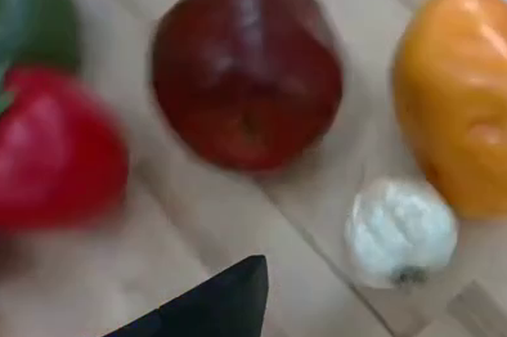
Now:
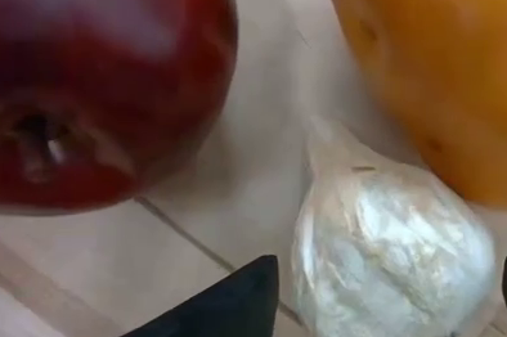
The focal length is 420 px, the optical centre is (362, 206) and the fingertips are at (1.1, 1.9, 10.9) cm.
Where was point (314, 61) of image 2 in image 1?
[377, 124]
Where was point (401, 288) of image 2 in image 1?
[400, 228]
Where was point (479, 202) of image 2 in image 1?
[455, 205]
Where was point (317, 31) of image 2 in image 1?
[381, 109]
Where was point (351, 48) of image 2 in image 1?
[398, 118]
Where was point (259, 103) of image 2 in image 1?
[340, 142]
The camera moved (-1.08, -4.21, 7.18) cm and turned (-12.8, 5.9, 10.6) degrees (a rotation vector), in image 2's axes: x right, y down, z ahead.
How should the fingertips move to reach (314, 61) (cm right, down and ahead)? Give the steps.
In image 1: (377, 124)
Lens distortion: small
With the camera's turn undone = (377, 124) rotated by (12.8, -5.9, -10.6) degrees = (308, 23)
Parallax in y = 23 − 61 = -38 px
Pixels from centre = 23 − 206 = -183 px
Depth = (focal length × move down − pixels from centre × move ahead) / parallax = (420 × (-4.21) − (-183) × 7.18) / (-38) = (-1768.2 − (-1313.94)) / (-38) = -454.26 / (-38) = 12.0 cm
Right of the camera = (x − centre x) × depth / focal length = (314 − 362) × 12.0 / 420 = -1.4 cm
Down from the camera = (y − centre y) × depth / focal length = (61 − 206) × 12.0 / 420 = -4.1 cm
Offset = (right, down, depth) − fingertips = (-1.4, -4.1, 12.0) − (1.1, 1.9, 10.9) = (-2.5, -6.0, 1.1) cm
Between the fingers? no
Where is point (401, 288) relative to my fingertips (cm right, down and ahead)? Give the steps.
In image 1: (400, 228)
Lens distortion: small
With the camera's turn undone = (400, 228) rotated by (12.8, -5.9, -10.6) degrees = (352, 131)
Parallax in y = 131 − 288 = -157 px
Pixels from centre = 131 − 206 = -75 px
Depth = (focal length × move down − pixels from centre × move ahead) / parallax = (420 × (-4.21) − (-75) × 7.18) / (-157) = (-1768.2 − (-538.5)) / (-157) = -1229.7 / (-157) = 7.8 cm
Right of the camera = (x − centre x) × depth / focal length = (401 − 362) × 7.8 / 420 = 0.7 cm
Down from the camera = (y − centre y) × depth / focal length = (288 − 206) × 7.8 / 420 = 1.5 cm
Offset = (right, down, depth) − fingertips = (0.7, 1.5, 7.8) − (1.1, 1.9, 10.9) = (-0.4, -0.4, -3.1) cm
Between the fingers? maybe
